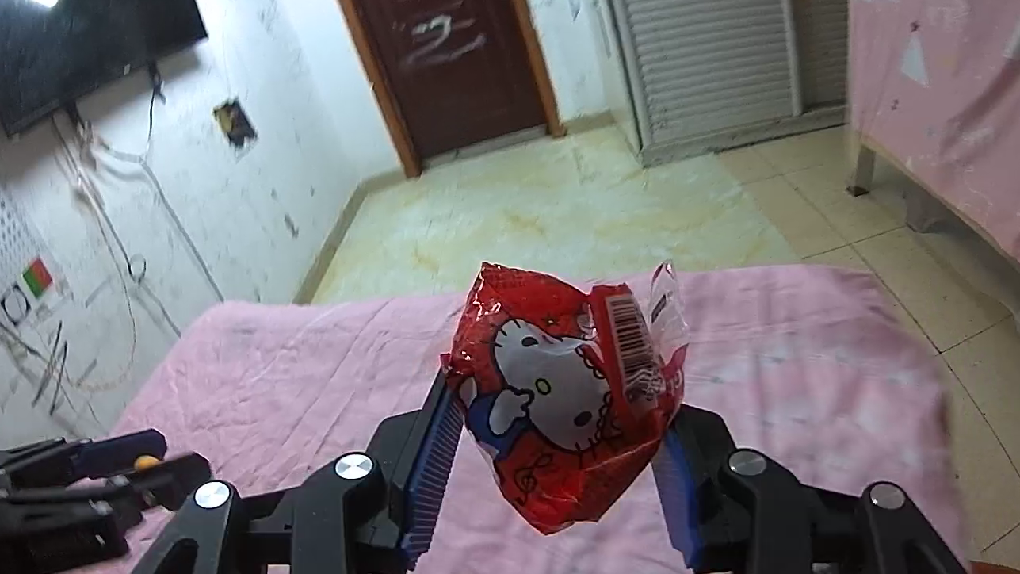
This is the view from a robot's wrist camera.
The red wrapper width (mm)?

49 mm.

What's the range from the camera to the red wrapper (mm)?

102 mm.

